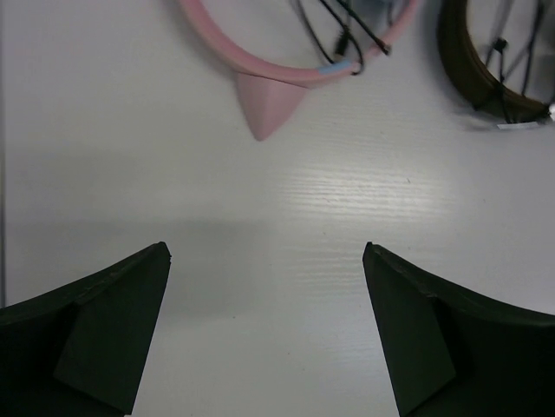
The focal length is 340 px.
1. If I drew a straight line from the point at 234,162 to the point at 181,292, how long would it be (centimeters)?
10.6cm
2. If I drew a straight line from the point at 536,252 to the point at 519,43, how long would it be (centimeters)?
18.3cm
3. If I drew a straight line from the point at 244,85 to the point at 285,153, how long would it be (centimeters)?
5.8cm
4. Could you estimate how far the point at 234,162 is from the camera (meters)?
0.257m
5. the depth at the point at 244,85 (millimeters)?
243mm
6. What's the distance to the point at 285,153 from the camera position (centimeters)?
26.2cm
